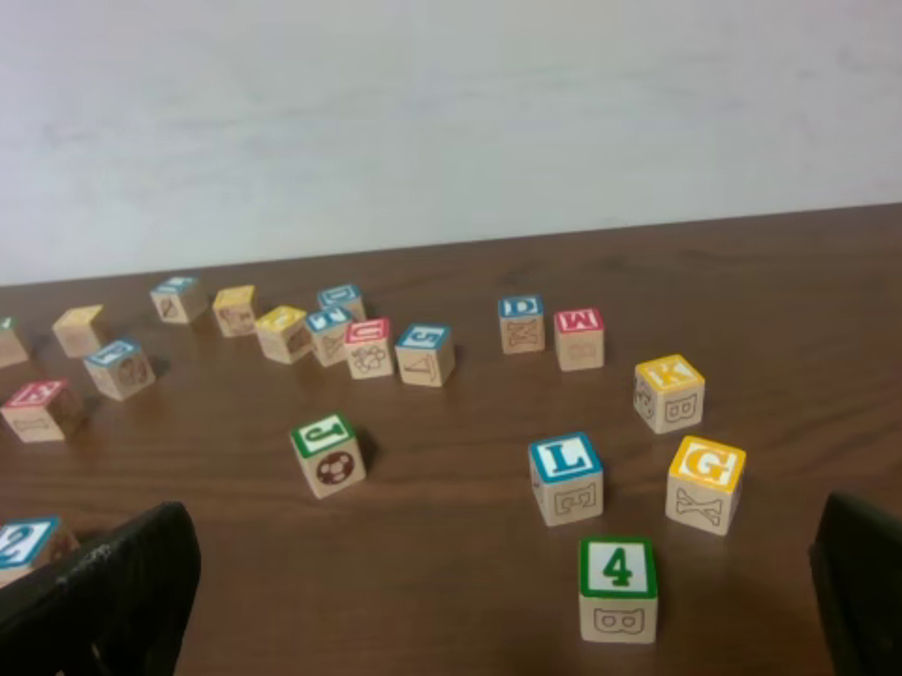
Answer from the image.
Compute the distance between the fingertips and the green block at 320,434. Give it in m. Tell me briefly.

My estimate: 0.262 m.

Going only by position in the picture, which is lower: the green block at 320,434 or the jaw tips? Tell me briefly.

In the picture, the jaw tips appear lower than the green block at 320,434.

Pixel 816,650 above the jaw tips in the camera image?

No.

